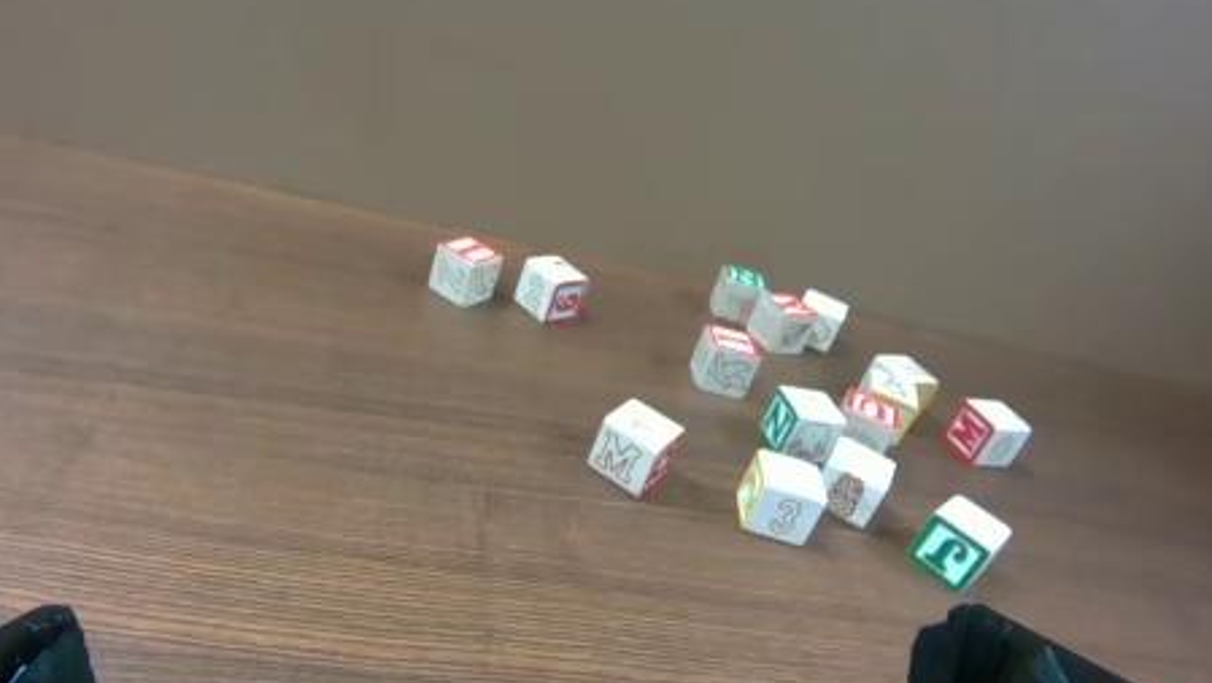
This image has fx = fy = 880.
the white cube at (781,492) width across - 1.5 in.
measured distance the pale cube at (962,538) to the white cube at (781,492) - 3.7 in.
